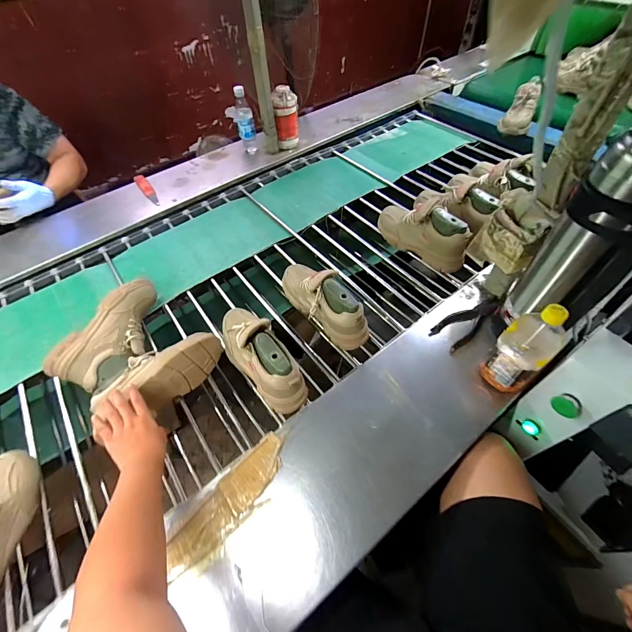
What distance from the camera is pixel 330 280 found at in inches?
27.50

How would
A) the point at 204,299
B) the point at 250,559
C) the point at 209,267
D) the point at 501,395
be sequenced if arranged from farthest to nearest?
the point at 204,299 → the point at 209,267 → the point at 501,395 → the point at 250,559

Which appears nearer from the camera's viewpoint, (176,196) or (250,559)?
(250,559)

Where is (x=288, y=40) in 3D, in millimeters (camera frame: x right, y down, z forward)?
(-129, -1295, 1508)

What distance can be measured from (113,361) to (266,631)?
58.0 centimetres

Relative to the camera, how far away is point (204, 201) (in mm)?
1168

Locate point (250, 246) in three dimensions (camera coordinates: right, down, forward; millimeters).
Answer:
(-205, -216, 1000)

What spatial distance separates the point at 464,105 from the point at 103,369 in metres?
1.96

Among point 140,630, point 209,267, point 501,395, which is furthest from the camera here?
point 209,267

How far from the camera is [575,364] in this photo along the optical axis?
504 millimetres

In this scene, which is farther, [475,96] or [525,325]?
[475,96]

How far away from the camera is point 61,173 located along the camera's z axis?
1240 millimetres

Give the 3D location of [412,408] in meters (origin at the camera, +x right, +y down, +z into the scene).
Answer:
(0.187, 0.179, 0.621)

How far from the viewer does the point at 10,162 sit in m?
1.19

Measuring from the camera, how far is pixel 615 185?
42.9 cm

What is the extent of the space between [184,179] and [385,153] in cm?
83.2

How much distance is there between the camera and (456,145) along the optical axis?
1346 millimetres

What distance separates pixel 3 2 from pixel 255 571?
9.557 feet

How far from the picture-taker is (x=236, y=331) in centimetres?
67.1

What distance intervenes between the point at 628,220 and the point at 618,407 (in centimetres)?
27.0

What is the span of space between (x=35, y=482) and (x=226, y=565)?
1.350 ft

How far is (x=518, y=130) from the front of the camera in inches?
50.76

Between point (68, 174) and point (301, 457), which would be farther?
point (68, 174)
